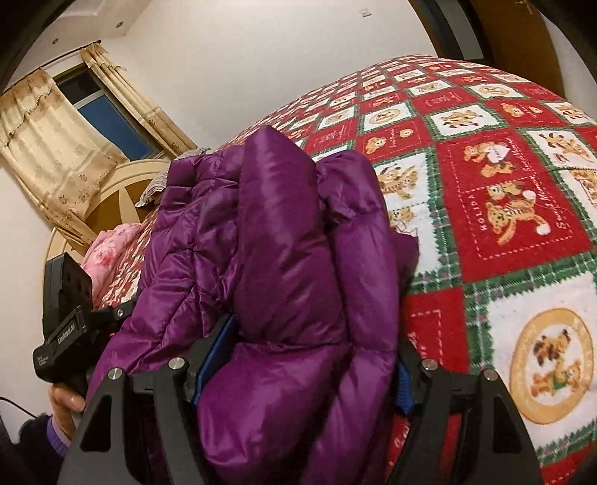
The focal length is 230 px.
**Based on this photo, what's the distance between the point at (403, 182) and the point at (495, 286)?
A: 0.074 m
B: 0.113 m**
B

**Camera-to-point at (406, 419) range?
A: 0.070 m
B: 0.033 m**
A

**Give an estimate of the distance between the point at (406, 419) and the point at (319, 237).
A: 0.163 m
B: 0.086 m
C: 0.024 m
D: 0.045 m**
B

